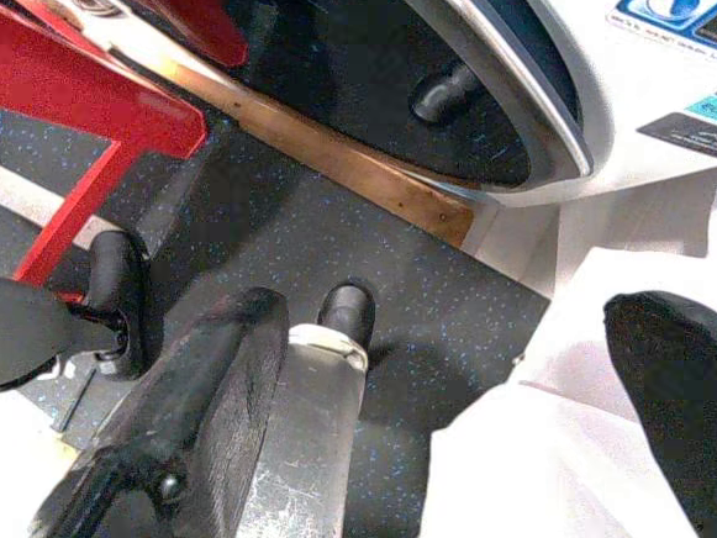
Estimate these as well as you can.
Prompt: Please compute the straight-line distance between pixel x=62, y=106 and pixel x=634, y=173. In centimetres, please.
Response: 45.4 centimeters.

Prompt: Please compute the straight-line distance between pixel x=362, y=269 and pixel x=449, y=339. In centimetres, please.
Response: 14.4 centimeters.

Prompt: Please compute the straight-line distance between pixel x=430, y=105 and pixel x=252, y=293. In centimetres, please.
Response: 46.5 centimeters.

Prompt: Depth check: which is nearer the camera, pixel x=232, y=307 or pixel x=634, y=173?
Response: Pixel x=232, y=307.

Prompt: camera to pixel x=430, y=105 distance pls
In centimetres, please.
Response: 51.2 centimeters.

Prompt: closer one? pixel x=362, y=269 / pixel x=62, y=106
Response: Pixel x=62, y=106.

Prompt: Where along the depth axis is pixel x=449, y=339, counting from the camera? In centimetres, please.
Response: 63.7 centimeters.

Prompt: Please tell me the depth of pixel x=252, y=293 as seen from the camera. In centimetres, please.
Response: 9.1 centimeters.

